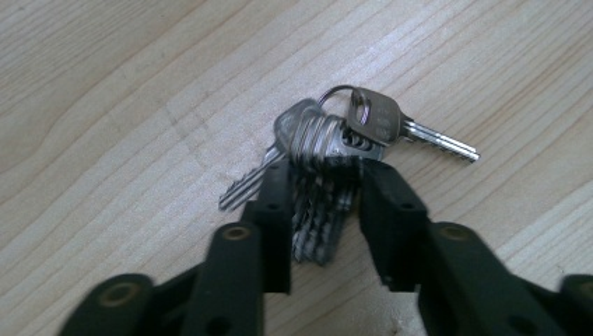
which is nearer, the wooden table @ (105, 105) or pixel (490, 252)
Pixel (490, 252), I think.
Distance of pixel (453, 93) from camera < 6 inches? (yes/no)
yes
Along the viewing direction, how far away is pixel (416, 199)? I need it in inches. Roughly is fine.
3 inches or so.
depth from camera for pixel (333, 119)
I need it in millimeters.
Depth: 91 millimeters.
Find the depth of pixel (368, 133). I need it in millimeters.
Pixel (368, 133) sits about 88 millimeters away.
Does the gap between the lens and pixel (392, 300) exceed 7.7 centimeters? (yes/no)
yes
